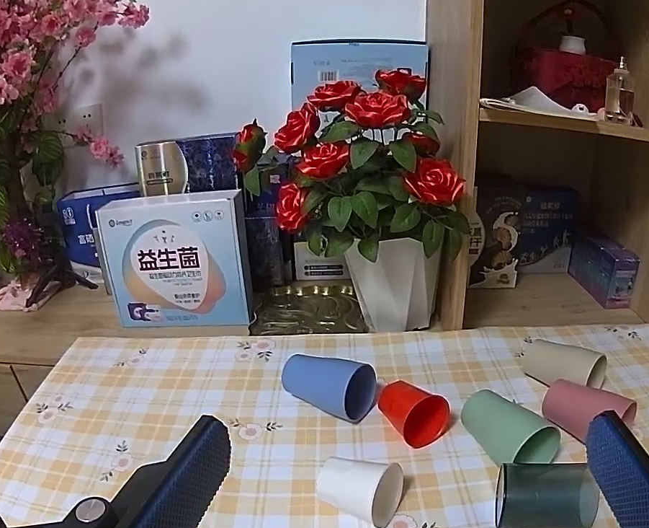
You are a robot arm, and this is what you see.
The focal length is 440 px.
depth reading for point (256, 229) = 0.865 m
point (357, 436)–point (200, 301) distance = 0.418 m
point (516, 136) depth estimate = 0.895 m
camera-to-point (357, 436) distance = 0.488 m
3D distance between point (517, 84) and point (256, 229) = 0.592 m
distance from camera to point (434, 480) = 0.415 m
